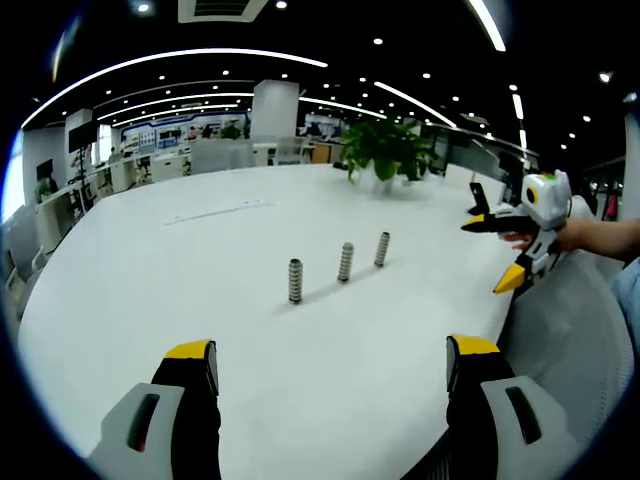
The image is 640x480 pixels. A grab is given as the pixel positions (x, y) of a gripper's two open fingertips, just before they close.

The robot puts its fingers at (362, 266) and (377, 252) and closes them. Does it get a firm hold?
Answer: No

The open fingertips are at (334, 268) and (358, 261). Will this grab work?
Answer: Yes

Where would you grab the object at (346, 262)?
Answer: [[331, 261], [360, 267]]

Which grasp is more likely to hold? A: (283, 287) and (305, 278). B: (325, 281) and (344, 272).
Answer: A

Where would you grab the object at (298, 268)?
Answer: [[281, 278], [310, 288]]

